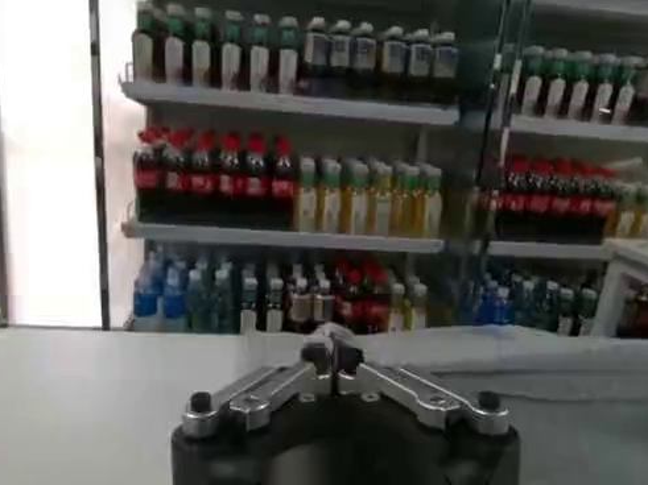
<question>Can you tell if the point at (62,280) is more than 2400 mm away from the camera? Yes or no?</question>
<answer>No.</answer>
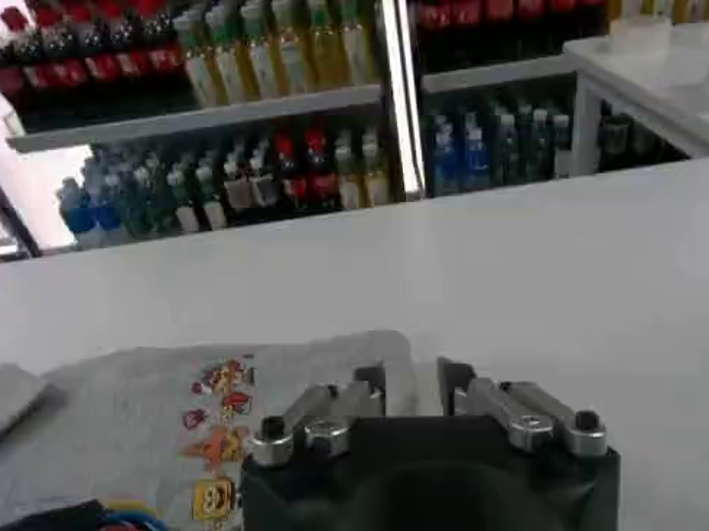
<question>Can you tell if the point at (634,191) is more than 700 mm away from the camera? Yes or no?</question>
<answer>No.</answer>
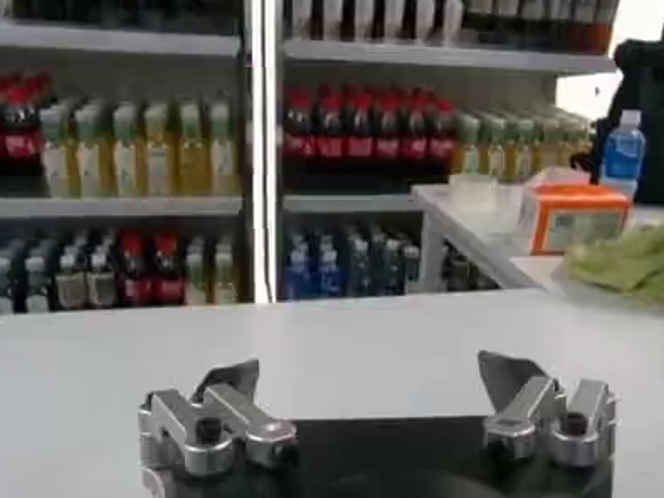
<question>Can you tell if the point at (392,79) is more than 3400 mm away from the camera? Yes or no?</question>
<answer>No.</answer>
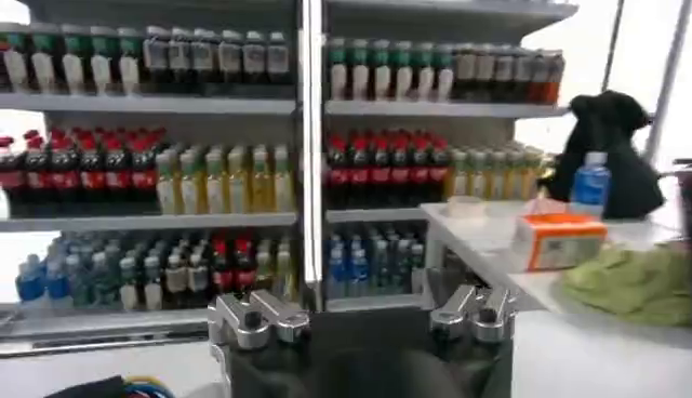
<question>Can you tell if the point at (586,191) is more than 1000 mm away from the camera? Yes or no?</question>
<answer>No.</answer>
